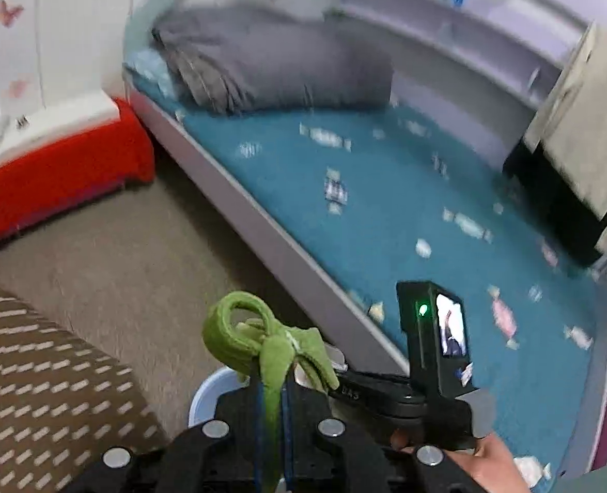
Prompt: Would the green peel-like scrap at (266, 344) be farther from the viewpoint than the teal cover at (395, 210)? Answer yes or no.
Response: no

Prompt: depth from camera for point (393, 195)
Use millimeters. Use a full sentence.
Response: Seen from the camera, point (393, 195) lies at a depth of 830 millimeters.

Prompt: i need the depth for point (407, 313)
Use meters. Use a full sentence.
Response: Point (407, 313) has a depth from the camera of 0.212 meters.

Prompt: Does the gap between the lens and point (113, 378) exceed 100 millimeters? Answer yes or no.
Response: yes

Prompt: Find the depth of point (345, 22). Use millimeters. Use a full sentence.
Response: Point (345, 22) has a depth from the camera of 1505 millimeters.

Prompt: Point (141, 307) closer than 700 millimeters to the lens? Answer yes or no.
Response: no

